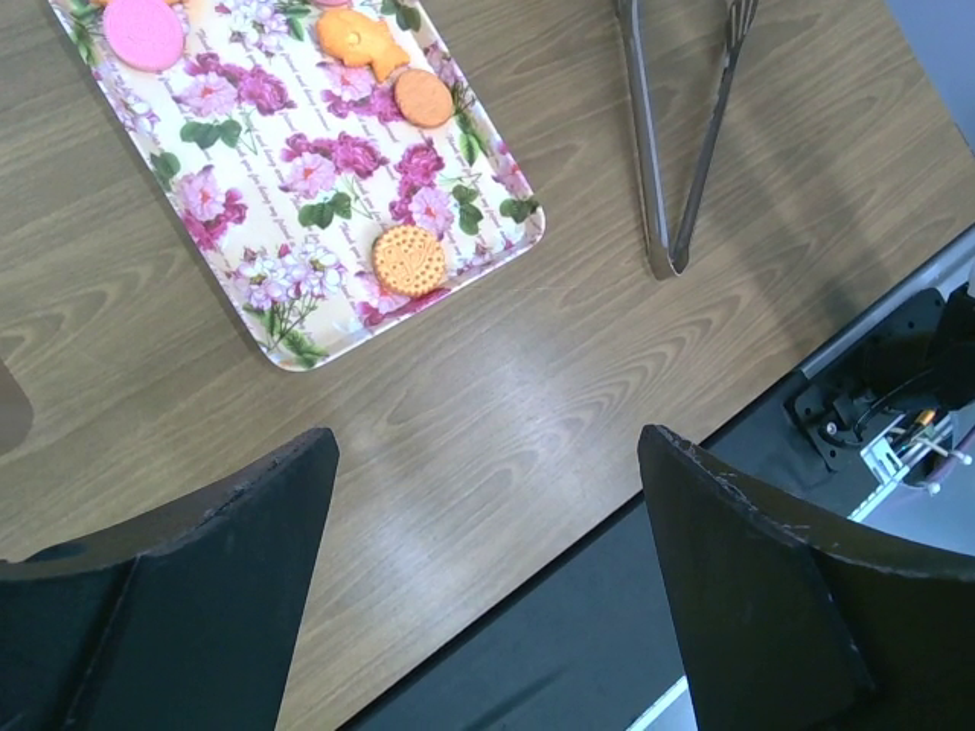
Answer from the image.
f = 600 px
(1) What's the depth of the flowered tray in this frame? (in centimetres) Roughly is fine.
Solution: 39 cm
(2) What would you say the width of the orange dotted cookie at (x=407, y=252) is? (in centimetres) Roughly is fine.
Solution: 5 cm
(3) Need depth of the orange dotted cookie at (x=407, y=252) from the camera. (in centimetres) Roughly is fine.
Solution: 40 cm
(4) distance the orange dotted cookie at (x=407, y=252) and the flowered tray at (x=285, y=159)
(in centimetres) Roughly is fine.
Solution: 10 cm
